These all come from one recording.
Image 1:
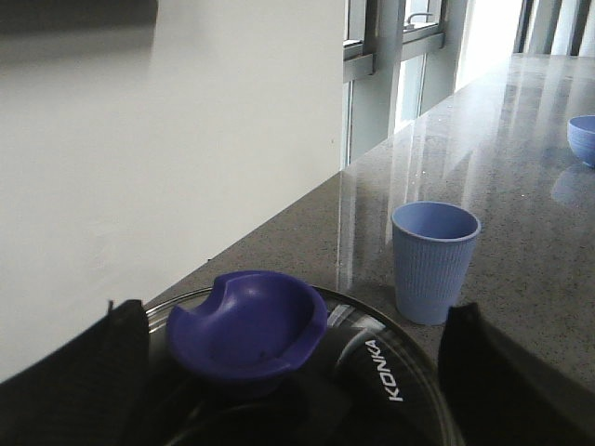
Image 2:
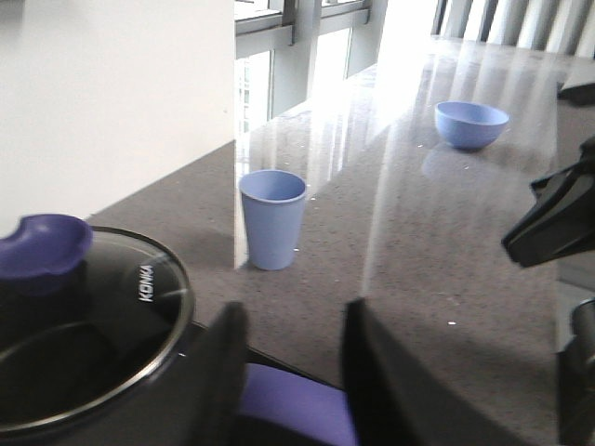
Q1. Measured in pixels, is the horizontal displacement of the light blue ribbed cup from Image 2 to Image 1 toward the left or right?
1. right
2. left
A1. 1.

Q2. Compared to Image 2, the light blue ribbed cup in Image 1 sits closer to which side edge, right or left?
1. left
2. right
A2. 2.

